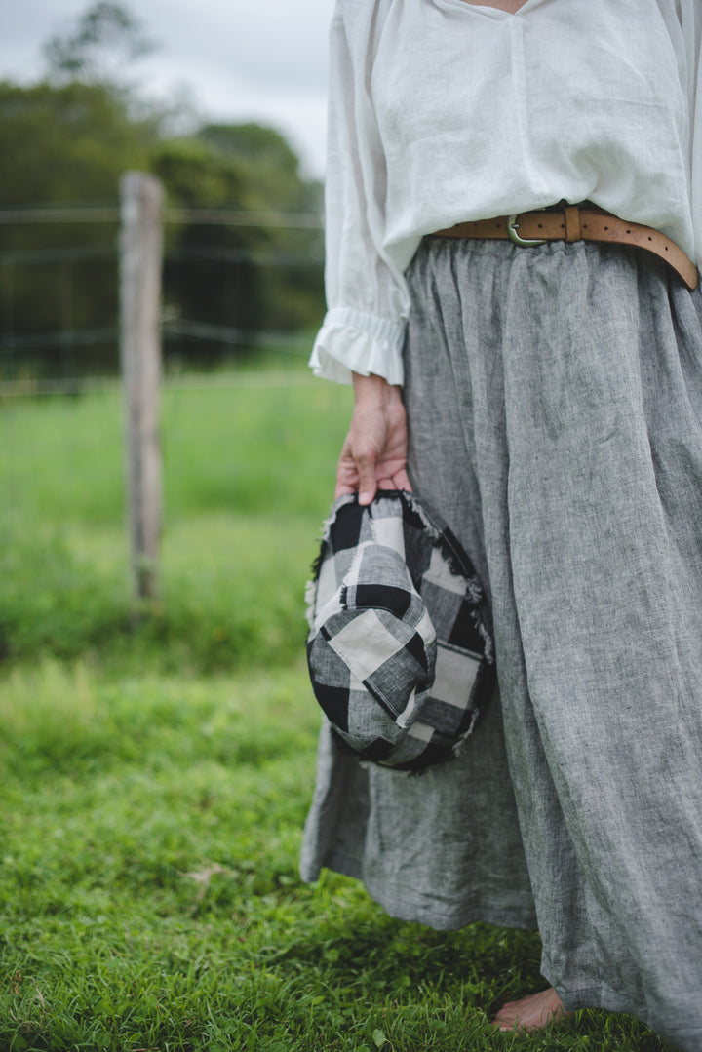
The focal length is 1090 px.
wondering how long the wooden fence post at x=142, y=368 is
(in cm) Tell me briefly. Roughly 114 cm at its longest.
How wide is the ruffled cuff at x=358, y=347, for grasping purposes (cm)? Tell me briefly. I'd estimate 11 cm.
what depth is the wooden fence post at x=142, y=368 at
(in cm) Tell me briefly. It's roughly 292 cm from the lens.
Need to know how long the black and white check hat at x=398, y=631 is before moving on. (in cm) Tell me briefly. Somewhere around 35 cm.
